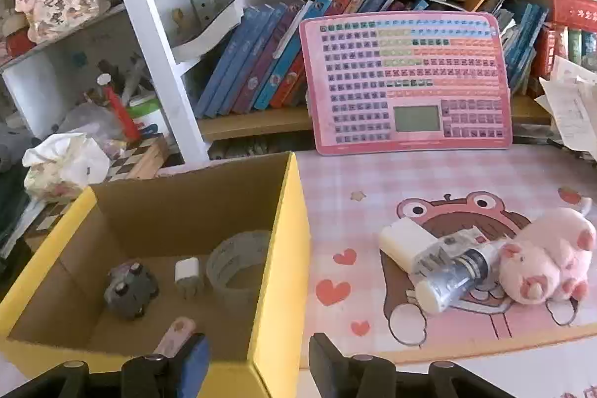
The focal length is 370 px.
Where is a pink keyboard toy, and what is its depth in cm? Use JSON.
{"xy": [404, 83], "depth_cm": 47.0}
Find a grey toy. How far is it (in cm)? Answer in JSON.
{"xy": [130, 290], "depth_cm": 37.0}
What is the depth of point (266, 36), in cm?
53.6
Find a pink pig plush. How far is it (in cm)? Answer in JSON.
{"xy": [547, 258], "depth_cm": 24.2}
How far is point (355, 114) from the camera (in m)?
0.506
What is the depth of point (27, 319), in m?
0.290
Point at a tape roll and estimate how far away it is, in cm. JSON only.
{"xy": [236, 263], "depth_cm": 35.9}
